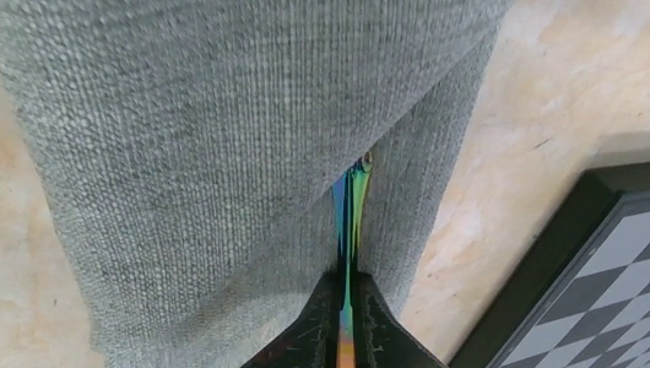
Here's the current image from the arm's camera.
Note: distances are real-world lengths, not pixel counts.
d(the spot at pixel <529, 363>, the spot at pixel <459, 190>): 151 millimeters
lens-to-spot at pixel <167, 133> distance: 89 millimeters
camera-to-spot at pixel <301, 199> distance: 107 millimeters
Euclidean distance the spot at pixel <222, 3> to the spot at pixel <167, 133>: 23 millimeters
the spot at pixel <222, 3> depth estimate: 78 millimeters
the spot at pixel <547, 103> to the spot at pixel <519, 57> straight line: 26 millimeters
